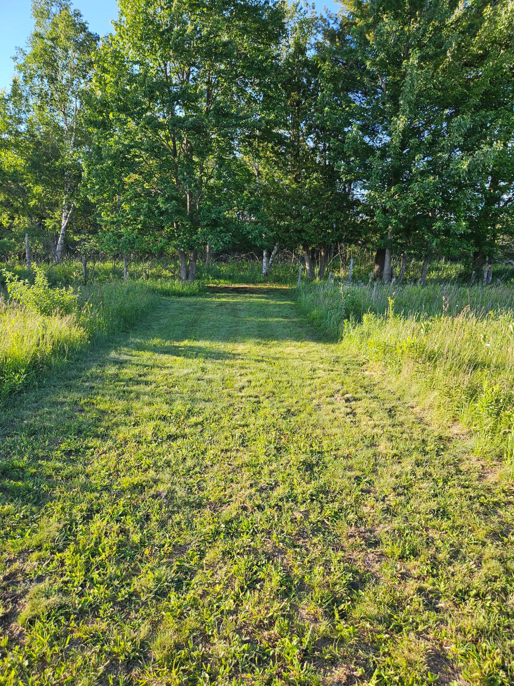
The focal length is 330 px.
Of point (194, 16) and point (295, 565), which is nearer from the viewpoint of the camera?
point (295, 565)

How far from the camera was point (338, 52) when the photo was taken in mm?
14062

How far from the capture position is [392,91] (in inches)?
523

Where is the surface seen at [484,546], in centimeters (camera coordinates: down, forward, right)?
(140, 225, 156)

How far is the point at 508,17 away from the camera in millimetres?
11602

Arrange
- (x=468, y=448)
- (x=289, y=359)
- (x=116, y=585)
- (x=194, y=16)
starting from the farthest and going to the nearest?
(x=194, y=16)
(x=289, y=359)
(x=468, y=448)
(x=116, y=585)

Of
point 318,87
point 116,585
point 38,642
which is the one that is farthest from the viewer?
point 318,87

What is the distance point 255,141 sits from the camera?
14914 mm

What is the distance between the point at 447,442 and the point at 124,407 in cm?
367

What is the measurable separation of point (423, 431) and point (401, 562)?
1844 mm

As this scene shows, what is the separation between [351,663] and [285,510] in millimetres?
978

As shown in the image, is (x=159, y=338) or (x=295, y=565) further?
(x=159, y=338)

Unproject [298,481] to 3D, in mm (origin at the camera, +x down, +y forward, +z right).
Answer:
(1199, 2832, 361)

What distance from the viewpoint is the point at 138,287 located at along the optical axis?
11.2 metres

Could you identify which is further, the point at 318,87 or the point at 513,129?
the point at 318,87

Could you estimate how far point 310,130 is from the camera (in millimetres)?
16766

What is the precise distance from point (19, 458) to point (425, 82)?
1624 centimetres

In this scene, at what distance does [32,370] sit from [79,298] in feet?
11.3

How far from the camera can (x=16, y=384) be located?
4.11m

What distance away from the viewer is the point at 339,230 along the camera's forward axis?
53.3ft

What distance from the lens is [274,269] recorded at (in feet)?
65.5

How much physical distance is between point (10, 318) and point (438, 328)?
6.94 m

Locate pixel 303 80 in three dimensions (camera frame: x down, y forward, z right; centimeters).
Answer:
(-1298, 1622, 228)
